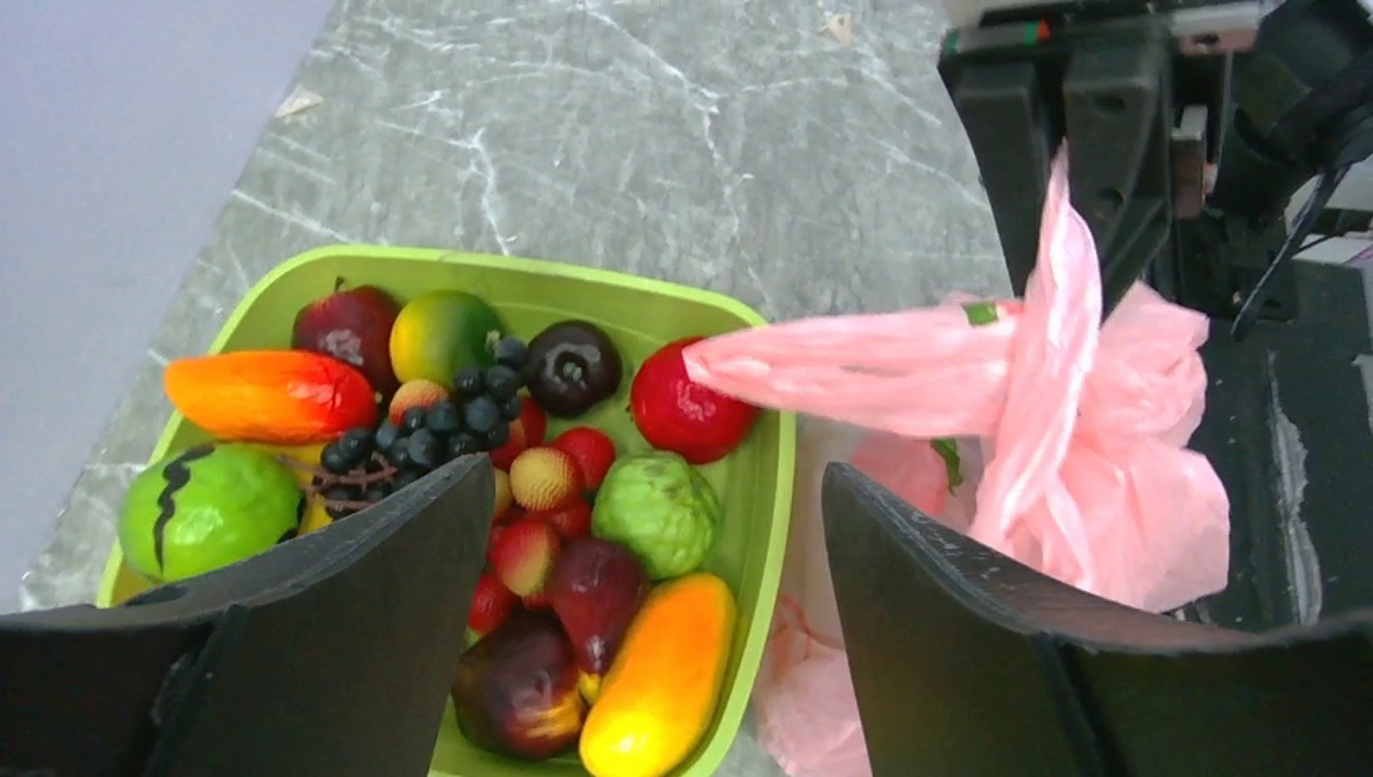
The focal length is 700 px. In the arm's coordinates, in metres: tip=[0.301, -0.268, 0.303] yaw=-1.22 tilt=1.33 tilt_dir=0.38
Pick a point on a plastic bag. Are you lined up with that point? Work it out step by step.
Plastic bag: pixel (1041, 392)
Going straight down, the gripper lands at: (720, 620)
Gap right in the image ≈ 0.111 m
Gap up in the image ≈ 0.045 m
Image right, in the arm's axes = (cos(yaw), sin(yaw)) = (cos(-1.22), sin(-1.22)) = (0.344, -0.939)
Image up, in the arm's axes = (-sin(yaw), cos(yaw)) = (0.939, 0.344)
Move = gap right · image right + gap up · image up = 0.111 · (0.344, -0.939) + 0.045 · (0.939, 0.344) = (0.080, -0.089) m
Goal = tip + move = (0.301, -0.268) + (0.080, -0.089) = (0.381, -0.357) m
Length of the move = √(0.080² + (-0.089)²) = 0.120 m
Lined up (within 0.02 m)? 0.120 ≥ 0.02, so no
